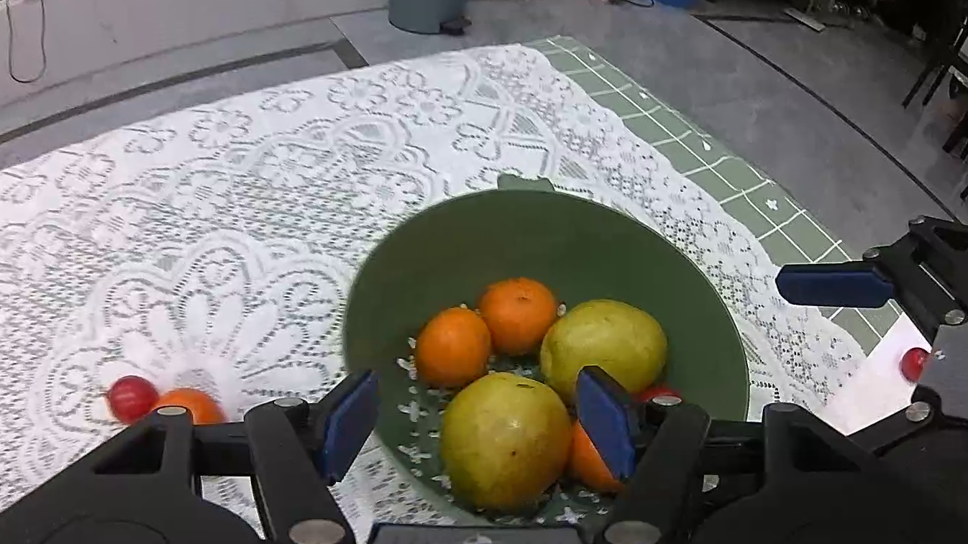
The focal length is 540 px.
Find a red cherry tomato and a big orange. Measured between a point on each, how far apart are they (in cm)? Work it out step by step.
Red cherry tomato: pixel (132, 394), depth ~ 24.5 cm
Big orange: pixel (519, 310), depth ~ 30.3 cm
Gap in the image plane ~ 21.9 cm
Depth gap = 30.3 - 24.5 = 5.8 cm
Total distance = sqrt(gap in the image plane**2 + depth gap**2) = sqrt(21.9**2 + 5.8**2) = 22.7 cm
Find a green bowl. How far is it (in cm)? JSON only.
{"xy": [583, 249], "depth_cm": 31.9}
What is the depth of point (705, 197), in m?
0.468
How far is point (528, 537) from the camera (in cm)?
6.1
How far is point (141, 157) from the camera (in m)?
0.415
